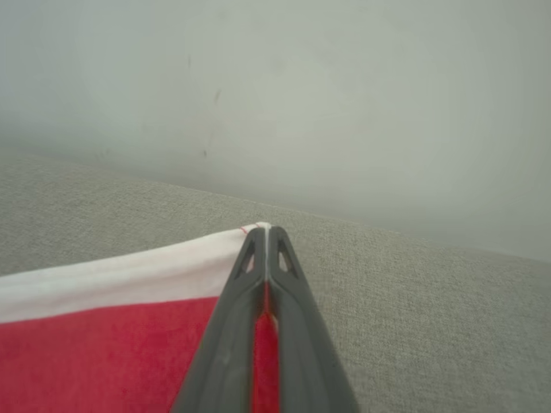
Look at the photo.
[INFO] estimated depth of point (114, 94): 374 millimetres.
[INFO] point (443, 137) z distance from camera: 292 millimetres.
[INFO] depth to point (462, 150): 294 millimetres.
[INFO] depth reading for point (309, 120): 322 millimetres.
